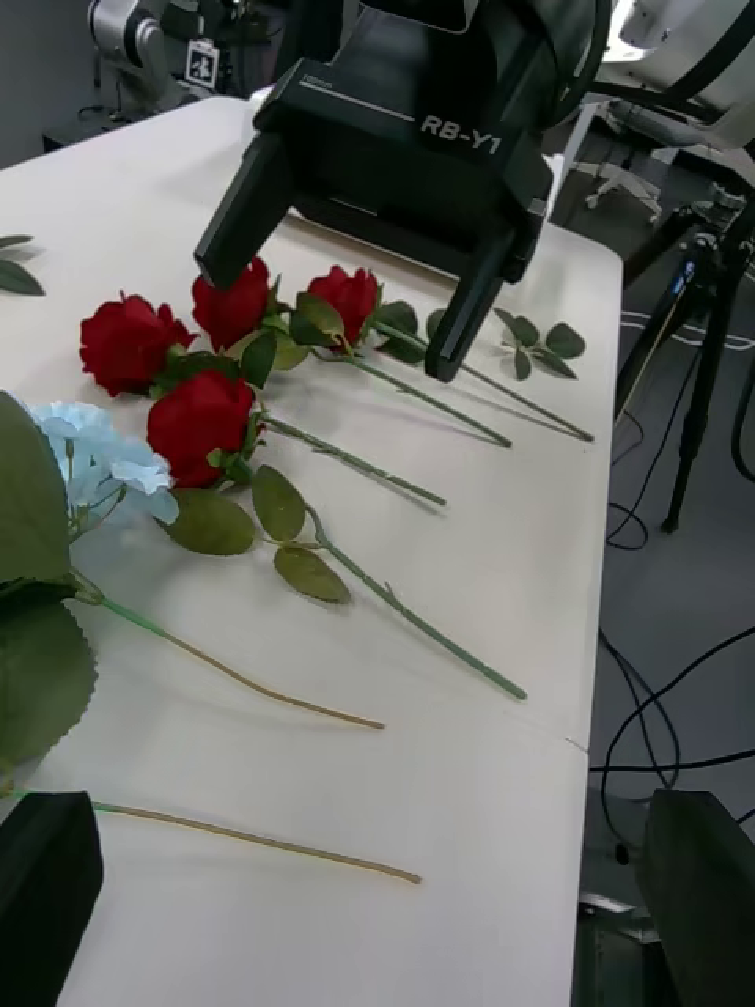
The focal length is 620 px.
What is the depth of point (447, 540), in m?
0.47
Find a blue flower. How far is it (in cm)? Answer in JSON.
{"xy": [95, 466], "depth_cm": 34.4}
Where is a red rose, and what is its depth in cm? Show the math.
Position in the image: (126, 343)
Opposite edges: (95, 378), (155, 311)
Span in pixels = √((155 - 95)² + (378 - 311)²) = 90 px
True span ≈ 6.9 cm
Distance = focal length × true span / span in pixels = 620 × 6.9 / 90 = 47.5 cm
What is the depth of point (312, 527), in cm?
44.8
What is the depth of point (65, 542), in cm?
32.8
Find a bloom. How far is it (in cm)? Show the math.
Position in the image: (228, 317)
Opposite edges: (195, 319), (268, 294)
Span in pixels = √((268 - 195)² + (319 - 294)²) = 77 px
True span ≈ 6.8 cm
Distance = focal length × true span / span in pixels = 620 × 6.8 / 77 = 54.8 cm
